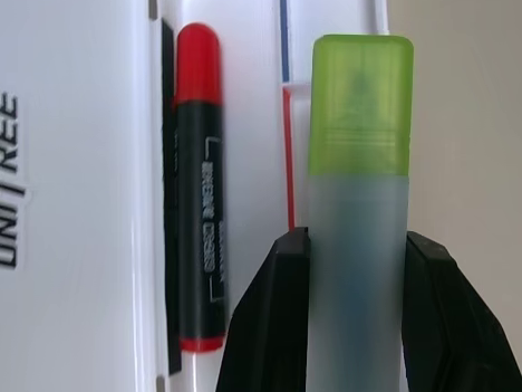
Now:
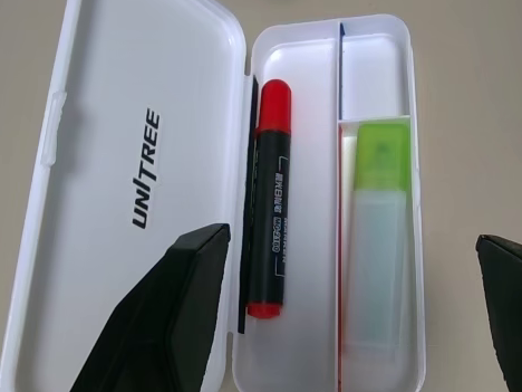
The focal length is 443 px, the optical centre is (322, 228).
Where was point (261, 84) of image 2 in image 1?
[176, 31]
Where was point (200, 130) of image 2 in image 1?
[89, 109]
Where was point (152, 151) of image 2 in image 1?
[12, 153]
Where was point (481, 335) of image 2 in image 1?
hidden
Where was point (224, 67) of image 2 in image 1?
[119, 9]
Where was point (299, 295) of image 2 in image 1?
hidden
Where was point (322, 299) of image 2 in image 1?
hidden
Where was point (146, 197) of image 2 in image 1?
[11, 222]
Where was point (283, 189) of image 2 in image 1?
[215, 182]
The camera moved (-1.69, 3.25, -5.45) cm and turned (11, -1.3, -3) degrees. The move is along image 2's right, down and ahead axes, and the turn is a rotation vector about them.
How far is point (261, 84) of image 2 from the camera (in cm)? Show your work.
Match in image 1: (176, 31)
Lens distortion: small
Corrected for the turn = (176, 31) rotated by (-11, 1.3, 3) degrees = (204, 120)
Shift in x = 204 − 261 = -57 px
Pixels from centre = 204 − 322 = -118 px
Depth = (focal length × move right − pixels from centre × move ahead) / shift = (443 × (-1.69) − (-118) × (-5.45)) / (-57) = (-748.67 − 643.1) / (-57) = -1391.77 / (-57) = 24.4 cm
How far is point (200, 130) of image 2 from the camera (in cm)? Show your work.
Match in image 1: (89, 109)
Lens distortion: small
Corrected for the turn = (89, 109) rotated by (-11, 1.3, 3) degrees = (113, 186)
Shift in x = 113 − 200 = -87 px
Pixels from centre = 113 − 322 = -209 px
Depth = (focal length × move right − pixels from centre × move ahead) / shift = (443 × (-1.69) − (-209) × (-5.45)) / (-87) = (-748.67 − 1139.05) / (-87) = -1887.72 / (-87) = 21.7 cm
